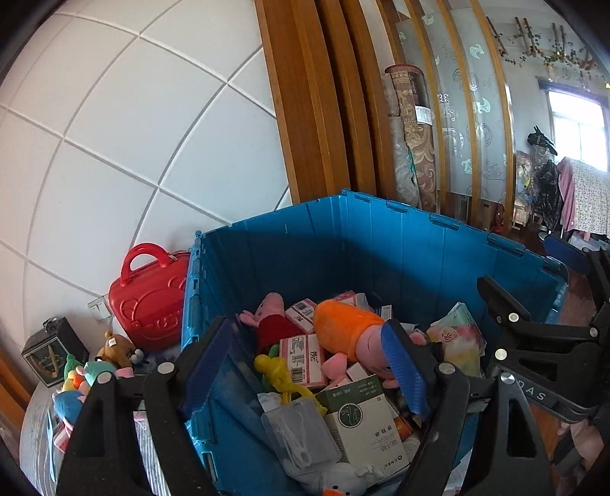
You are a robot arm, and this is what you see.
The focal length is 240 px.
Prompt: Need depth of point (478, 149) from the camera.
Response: About 88.3 cm.

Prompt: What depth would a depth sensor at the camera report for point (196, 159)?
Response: It's 64.3 cm away.

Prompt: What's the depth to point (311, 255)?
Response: Around 62.4 cm.

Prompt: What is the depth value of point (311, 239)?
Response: Around 61.3 cm.

